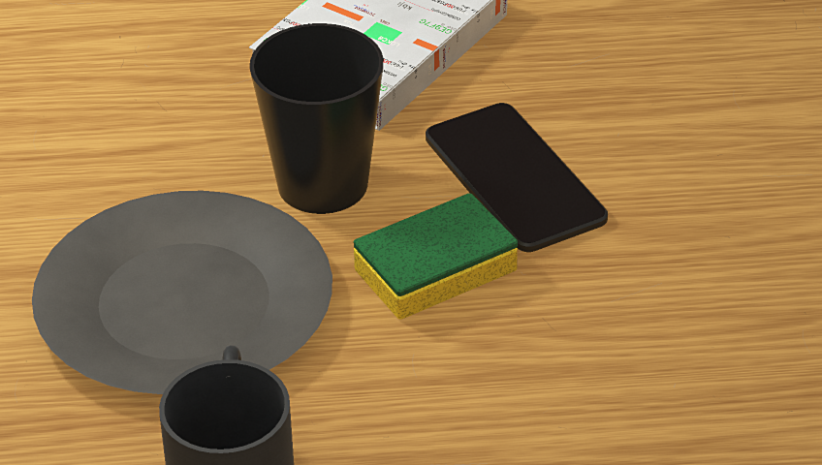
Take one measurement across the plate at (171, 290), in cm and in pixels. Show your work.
Physical size ≈ 19.8 cm
Edges: (34, 322), (326, 255)
Size in pixels = √((326 − 34)² + (322 − 255)²) = 300 px
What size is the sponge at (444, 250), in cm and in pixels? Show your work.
Physical size ≈ 9.9 cm
Edges: (367, 283), (502, 226)
Size in pixels = √((502 − 367)² + (283 − 226)²) = 147 px
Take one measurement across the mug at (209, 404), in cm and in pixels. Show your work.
Physical size ≈ 7.7 cm
Edges: (159, 404), (289, 404)
Size in pixels = 289 − 159 = 130 px
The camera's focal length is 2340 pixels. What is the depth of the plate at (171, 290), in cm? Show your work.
Depth = focal length × physical size ÷ size in pixels = 2340 × 19.8 ÷ 300 = 154.4 cm
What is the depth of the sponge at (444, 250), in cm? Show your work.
Depth = focal length × physical size ÷ size in pixels = 2340 × 9.9 ÷ 147 = 157.6 cm
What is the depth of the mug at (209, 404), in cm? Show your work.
Depth = focal length × physical size ÷ size in pixels = 2340 × 7.7 ÷ 130 = 138.6 cm
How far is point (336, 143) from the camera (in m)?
1.58
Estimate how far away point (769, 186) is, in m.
1.65
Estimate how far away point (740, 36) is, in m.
1.78
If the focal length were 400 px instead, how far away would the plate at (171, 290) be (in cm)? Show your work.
Depth = focal length × physical size ÷ size in pixels = 400 × 19.8 ÷ 300 = 26.4 cm
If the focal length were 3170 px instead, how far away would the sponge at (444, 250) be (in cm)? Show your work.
Depth = focal length × physical size ÷ size in pixels = 3170 × 9.9 ÷ 147 = 213.5 cm
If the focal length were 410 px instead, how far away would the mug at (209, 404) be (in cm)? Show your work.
Depth = focal length × physical size ÷ size in pixels = 410 × 7.7 ÷ 130 = 24.3 cm
